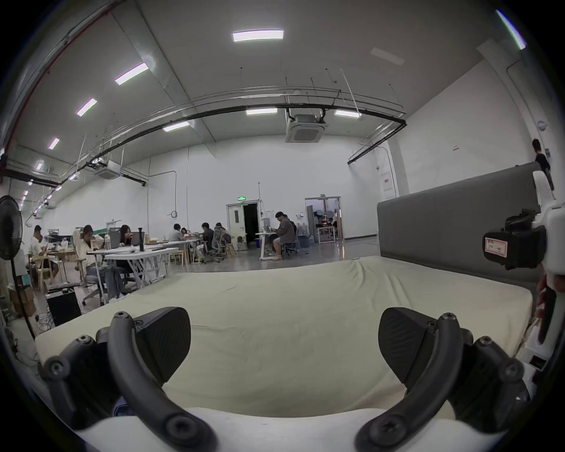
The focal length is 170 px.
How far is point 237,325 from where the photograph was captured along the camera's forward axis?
541 mm

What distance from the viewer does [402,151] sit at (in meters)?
6.35

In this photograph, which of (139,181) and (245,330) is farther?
(139,181)

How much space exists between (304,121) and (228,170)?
4679 millimetres

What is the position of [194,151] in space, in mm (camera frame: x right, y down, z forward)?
(-4333, -3683, 7031)

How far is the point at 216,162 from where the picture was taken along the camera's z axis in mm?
7132

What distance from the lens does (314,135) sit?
4147 mm

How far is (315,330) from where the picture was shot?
0.48 m

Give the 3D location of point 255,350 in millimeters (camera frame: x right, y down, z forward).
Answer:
(-78, 359, 393)

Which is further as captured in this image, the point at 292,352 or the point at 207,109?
the point at 207,109

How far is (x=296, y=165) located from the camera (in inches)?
292.18

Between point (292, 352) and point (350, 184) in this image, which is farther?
point (350, 184)

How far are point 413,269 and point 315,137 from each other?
4.39m

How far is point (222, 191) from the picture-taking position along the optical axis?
23.453 feet

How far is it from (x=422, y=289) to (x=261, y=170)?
24.552 ft

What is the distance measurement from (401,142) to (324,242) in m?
6.41

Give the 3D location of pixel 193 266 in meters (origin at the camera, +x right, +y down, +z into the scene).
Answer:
(-2.494, 1.116, 4.182)

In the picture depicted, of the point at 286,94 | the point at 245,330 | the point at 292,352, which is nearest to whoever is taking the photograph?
the point at 292,352

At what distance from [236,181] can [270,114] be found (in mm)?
3289

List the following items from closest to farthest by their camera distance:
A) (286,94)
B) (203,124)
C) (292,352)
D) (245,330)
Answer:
1. (292,352)
2. (245,330)
3. (286,94)
4. (203,124)

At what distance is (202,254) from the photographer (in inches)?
179.21

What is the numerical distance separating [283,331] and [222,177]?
766.6cm

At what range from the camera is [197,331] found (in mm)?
476
